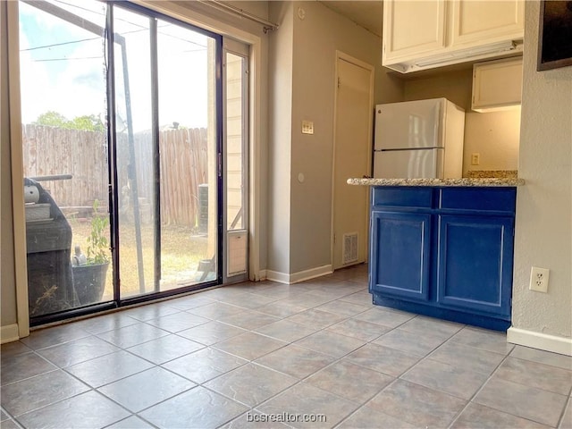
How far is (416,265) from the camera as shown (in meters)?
2.69

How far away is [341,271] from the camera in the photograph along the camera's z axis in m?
4.15

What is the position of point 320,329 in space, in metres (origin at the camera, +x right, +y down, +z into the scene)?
(0.21, 0.70, 2.43)

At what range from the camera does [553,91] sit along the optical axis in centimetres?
210

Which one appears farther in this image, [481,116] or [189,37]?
[481,116]

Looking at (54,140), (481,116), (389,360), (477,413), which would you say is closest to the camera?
(477,413)

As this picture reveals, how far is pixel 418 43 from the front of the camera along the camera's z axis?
2.85 metres

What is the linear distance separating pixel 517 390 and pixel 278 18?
3284 mm

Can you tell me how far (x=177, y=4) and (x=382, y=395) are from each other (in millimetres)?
2910

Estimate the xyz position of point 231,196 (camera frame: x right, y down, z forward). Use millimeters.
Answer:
(-488, -165, 3600)

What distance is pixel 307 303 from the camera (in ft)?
9.77

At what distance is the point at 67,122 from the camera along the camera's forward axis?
2.54 meters

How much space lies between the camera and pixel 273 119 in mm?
3666

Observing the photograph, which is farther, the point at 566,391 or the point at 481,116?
the point at 481,116

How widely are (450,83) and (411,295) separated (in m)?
3.19

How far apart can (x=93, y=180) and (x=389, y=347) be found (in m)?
2.15

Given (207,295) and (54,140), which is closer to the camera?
(54,140)

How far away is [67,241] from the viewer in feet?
8.48

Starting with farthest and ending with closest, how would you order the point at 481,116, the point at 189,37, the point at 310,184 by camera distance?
the point at 481,116, the point at 310,184, the point at 189,37

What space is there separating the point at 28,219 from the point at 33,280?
0.37 m

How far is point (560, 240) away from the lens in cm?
210

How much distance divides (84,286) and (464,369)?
7.69 feet

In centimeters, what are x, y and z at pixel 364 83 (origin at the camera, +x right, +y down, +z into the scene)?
(86, -145, 441)
